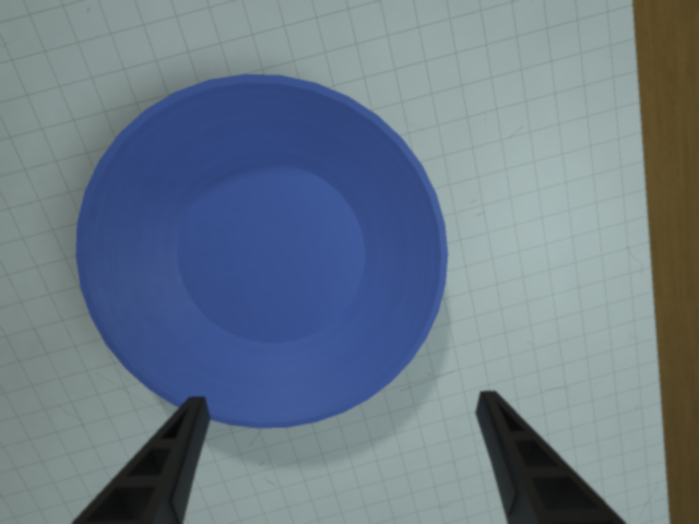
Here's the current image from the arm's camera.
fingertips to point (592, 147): 0.169 meters
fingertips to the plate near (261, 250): 0.099 meters
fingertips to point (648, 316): 0.192 meters
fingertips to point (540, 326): 0.146 meters
